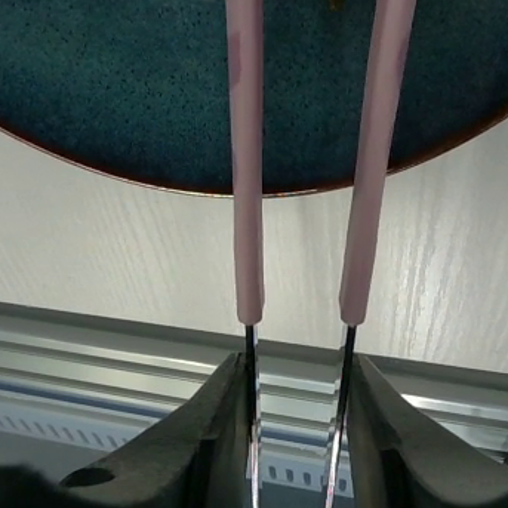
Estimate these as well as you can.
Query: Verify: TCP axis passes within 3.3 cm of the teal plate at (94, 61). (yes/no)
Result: No
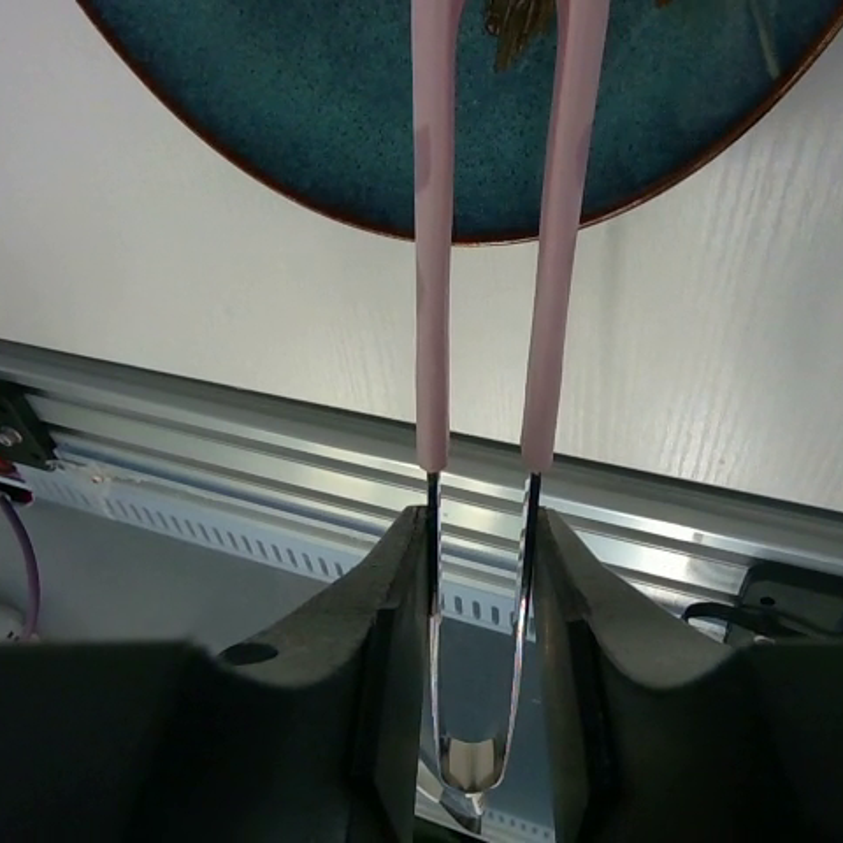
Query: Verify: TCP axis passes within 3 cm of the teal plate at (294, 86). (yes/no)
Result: No
